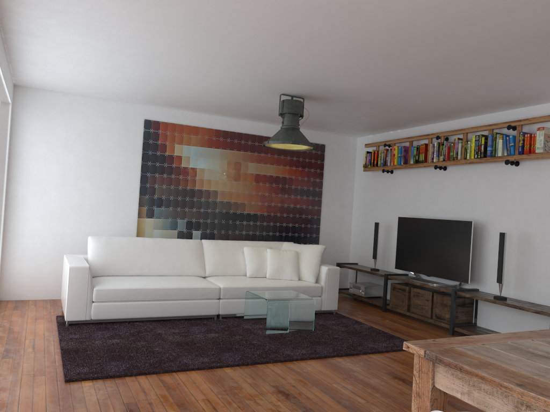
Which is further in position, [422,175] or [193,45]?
[422,175]

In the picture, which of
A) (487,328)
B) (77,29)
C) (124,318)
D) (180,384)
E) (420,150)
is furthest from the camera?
(420,150)

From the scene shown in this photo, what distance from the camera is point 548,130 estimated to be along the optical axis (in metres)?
4.64

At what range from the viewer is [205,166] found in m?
6.56

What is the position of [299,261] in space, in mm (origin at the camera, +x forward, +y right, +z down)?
(5932, 304, 692)

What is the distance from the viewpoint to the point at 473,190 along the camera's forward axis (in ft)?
18.2

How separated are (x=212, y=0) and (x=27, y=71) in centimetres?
290

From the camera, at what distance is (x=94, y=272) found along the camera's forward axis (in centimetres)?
511

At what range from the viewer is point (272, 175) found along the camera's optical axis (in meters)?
7.02

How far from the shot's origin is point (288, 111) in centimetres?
505

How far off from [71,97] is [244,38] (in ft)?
10.5

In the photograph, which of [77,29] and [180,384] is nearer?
[180,384]

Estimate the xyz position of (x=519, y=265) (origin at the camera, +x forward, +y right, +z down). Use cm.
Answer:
(497, 255, 62)

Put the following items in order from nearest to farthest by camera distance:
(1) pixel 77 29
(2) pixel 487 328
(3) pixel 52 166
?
(1) pixel 77 29
(2) pixel 487 328
(3) pixel 52 166

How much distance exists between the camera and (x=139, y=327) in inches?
183

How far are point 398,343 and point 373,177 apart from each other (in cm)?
314

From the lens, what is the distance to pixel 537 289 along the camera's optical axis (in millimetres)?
4782

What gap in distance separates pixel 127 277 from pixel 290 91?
2.68 m

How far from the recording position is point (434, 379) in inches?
74.8

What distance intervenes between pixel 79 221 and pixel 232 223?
202 centimetres

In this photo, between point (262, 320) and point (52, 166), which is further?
point (52, 166)

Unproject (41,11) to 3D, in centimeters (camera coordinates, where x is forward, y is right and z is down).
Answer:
(327, -160, -133)

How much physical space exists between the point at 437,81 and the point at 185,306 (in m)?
3.32
